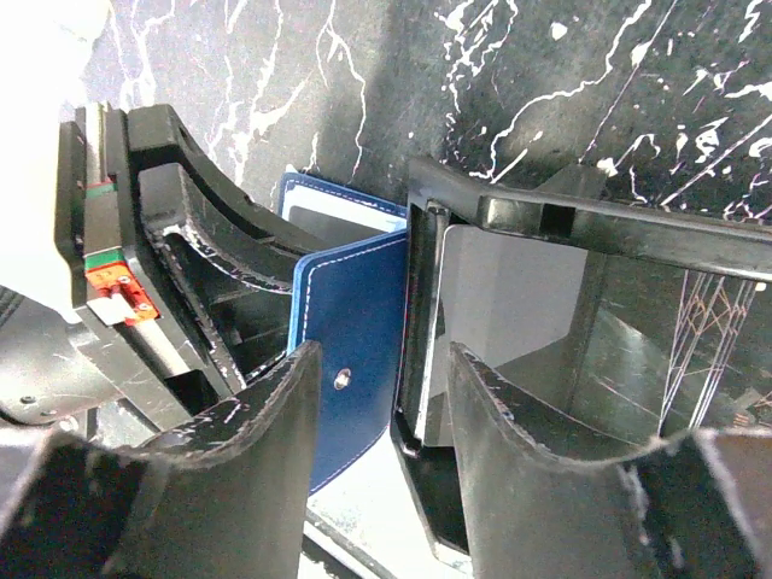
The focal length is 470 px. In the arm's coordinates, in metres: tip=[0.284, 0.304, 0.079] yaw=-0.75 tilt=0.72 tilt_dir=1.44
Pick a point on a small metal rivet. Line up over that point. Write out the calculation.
Small metal rivet: at (344, 376)
Spot straight below the gripper: (456, 297)
Error right in the picture ≈ -0.021 m
Error up in the picture ≈ -0.016 m
Picture right, in the arm's axes = (cos(yaw), sin(yaw)) = (cos(-0.75), sin(-0.75)) = (0.732, -0.682)
Picture up, in the arm's axes = (-sin(yaw), cos(yaw)) = (0.682, 0.732)
Move = error right × picture right + error up × picture up = -0.021 × (0.732, -0.682) + (-0.016) × (0.682, 0.732) = (-0.026, 0.003) m
New position = tip + move = (0.284, 0.304) + (-0.026, 0.003) = (0.258, 0.307) m
Length of the move = √((-0.026)² + 0.003²) = 0.026 m
Lined up before moving (within 0.02 m)? 0.026 ≥ 0.02, so no
